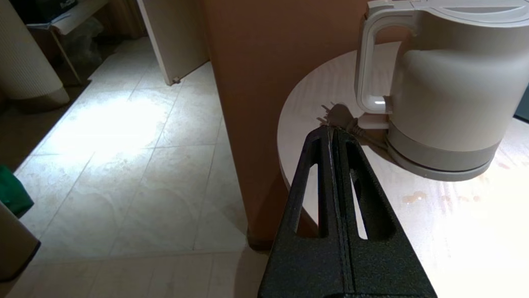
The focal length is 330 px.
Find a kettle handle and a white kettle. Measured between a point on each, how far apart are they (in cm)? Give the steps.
Kettle handle: at (389, 12), depth ≈ 32.6 cm
White kettle: at (466, 56), depth ≈ 31.5 cm
Offset across the image ≈ 8.5 cm
Depth offset = 32.6 - 31.5 = 1.1 cm
Distance = √(offset across the image² + depth offset²) = √(8.5² + 1.1²) = 8.6 cm
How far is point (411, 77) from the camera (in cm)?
35.2
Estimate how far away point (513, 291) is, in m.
0.292
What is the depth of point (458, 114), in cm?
34.3
